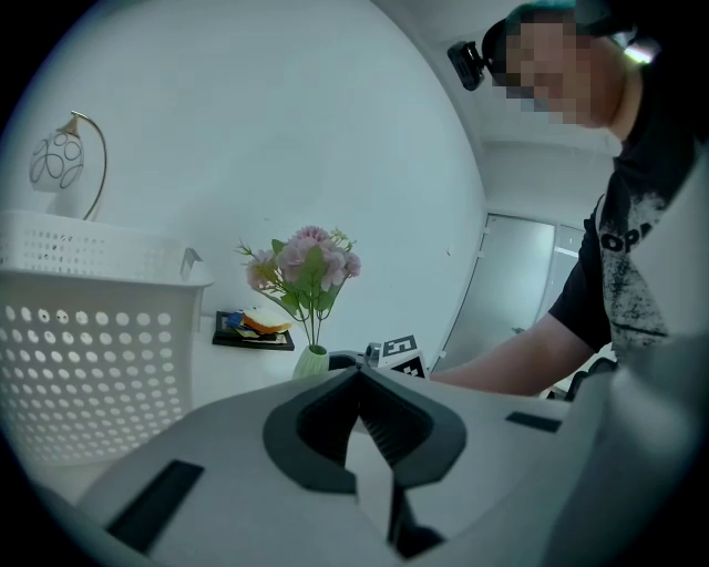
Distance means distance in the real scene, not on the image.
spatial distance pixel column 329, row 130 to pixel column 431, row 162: 69.7 centimeters.
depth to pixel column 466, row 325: 191.5 centimeters.
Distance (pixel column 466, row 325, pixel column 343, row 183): 221.8 centimeters.
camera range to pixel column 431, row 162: 82.3 centimeters.
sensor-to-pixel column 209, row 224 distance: 33.8 centimeters.
